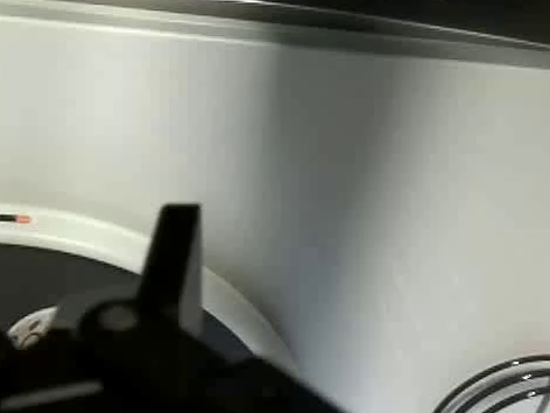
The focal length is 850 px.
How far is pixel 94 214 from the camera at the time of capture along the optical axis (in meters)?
0.538

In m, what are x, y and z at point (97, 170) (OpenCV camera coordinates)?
(-0.109, -0.022, 0.524)

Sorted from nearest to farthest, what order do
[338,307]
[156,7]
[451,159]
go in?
[156,7] → [451,159] → [338,307]

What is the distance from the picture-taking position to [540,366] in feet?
2.124

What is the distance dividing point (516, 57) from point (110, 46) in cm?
25.3

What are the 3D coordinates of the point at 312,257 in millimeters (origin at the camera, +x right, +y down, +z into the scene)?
(25, 33, 577)

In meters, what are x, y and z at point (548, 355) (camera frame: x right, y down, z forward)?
(0.202, 0.109, 0.644)

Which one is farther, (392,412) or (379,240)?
(392,412)

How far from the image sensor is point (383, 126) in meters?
0.537

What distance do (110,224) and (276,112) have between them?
127mm

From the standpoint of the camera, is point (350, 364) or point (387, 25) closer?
point (387, 25)

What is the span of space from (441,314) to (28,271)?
285 millimetres

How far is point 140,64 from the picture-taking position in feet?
1.628

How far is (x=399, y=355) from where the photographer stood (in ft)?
2.056

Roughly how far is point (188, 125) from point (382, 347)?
8.79 inches

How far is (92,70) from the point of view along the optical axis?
1.619ft

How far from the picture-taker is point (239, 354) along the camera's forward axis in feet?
1.880

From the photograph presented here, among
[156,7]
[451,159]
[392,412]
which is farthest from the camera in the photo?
[392,412]

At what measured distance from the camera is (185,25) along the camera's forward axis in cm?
50.0

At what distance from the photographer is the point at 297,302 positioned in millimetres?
593

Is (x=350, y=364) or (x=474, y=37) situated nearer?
(x=474, y=37)

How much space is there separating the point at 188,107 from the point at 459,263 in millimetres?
221

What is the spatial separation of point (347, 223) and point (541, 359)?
19.6 cm
